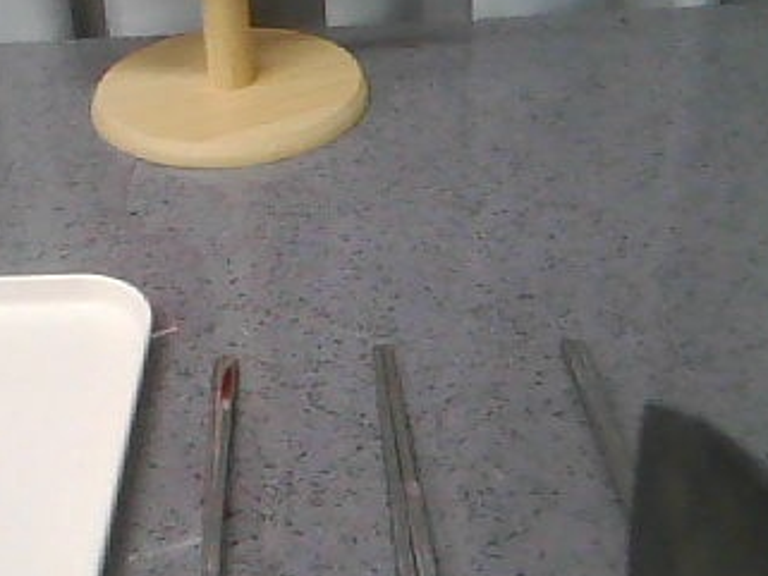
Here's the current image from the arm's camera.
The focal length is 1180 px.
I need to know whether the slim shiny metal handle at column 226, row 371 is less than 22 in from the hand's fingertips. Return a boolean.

true

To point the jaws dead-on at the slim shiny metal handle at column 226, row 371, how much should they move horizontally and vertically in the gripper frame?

0.6 in to the left, then 5.6 in down

